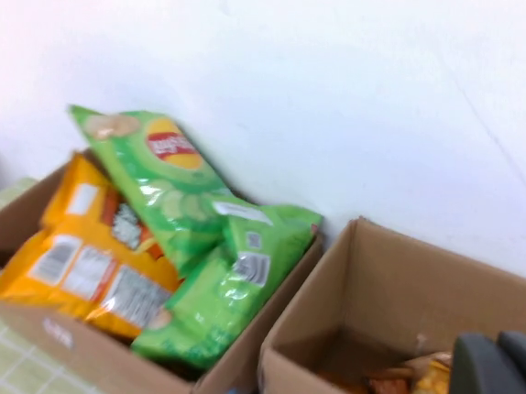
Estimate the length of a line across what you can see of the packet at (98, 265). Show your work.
Actual size: about 12.4 cm
Endpoints: (43, 230), (160, 304)
Size in the image = sqrt((160 - 43)^2 + (304 - 230)^2) = 138 px
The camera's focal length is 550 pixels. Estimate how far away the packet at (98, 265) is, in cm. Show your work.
Depth = focal length * actual size / size in the image = 550 * 12.4 / 138 = 49.4 cm
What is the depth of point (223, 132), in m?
0.559
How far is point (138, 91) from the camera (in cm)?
58.1
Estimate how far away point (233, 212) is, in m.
0.504
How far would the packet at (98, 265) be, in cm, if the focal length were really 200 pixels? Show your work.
Depth = focal length * actual size / size in the image = 200 * 12.4 / 138 = 18.0 cm
